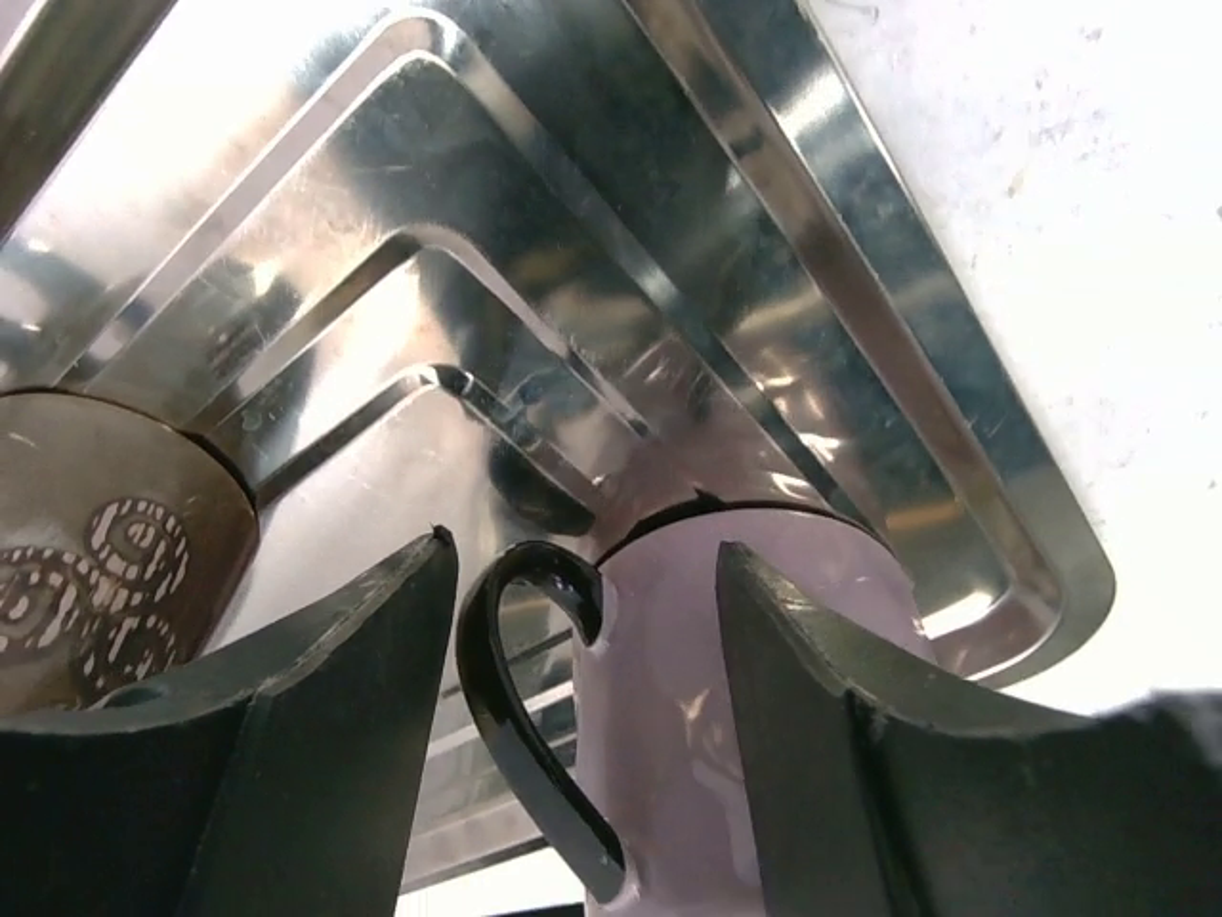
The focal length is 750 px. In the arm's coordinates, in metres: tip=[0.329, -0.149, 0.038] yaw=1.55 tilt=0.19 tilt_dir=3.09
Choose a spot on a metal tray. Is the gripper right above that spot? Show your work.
Metal tray: at (524, 268)
Going straight down, the gripper lands at: (586, 469)
Offset right in the picture ≈ -0.010 m
Offset up in the picture ≈ 0.049 m
Picture right, in the arm's axes = (cos(yaw), sin(yaw)) = (cos(1.55), sin(1.55)) = (0.021, 1.000)
Picture up, in the arm's axes = (-sin(yaw), cos(yaw)) = (-1.000, 0.021)
Move = offset right × picture right + offset up × picture up = -0.010 × (0.021, 1.000) + 0.049 × (-1.000, 0.021) = (-0.049, -0.009) m
Target = tip + move = (0.329, -0.149) + (-0.049, -0.009) = (0.280, -0.158) m
Length of the move = √((-0.049)² + (-0.009)²) = 0.050 m
Lined up (within 0.02 m)? 0.050 ≥ 0.02, so no
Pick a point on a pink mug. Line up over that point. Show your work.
Pink mug: at (652, 826)
Going straight down, the gripper lands at: (586, 469)
Offset right in the picture ≈ 0.014 m
Offset up in the picture ≈ -0.028 m
Picture right, in the arm's axes = (cos(yaw), sin(yaw)) = (cos(1.55), sin(1.55)) = (0.021, 1.000)
Picture up, in the arm's axes = (-sin(yaw), cos(yaw)) = (-1.000, 0.021)
Move = offset right × picture right + offset up × picture up = 0.014 × (0.021, 1.000) + (-0.028) × (-1.000, 0.021) = (0.028, 0.013) m
Target = tip + move = (0.329, -0.149) + (0.028, 0.013) = (0.357, -0.136) m
Length of the move = √(0.028² + 0.013²) = 0.031 m
Lined up before the move (within 0.02 m)? 0.031 ≥ 0.02, so no
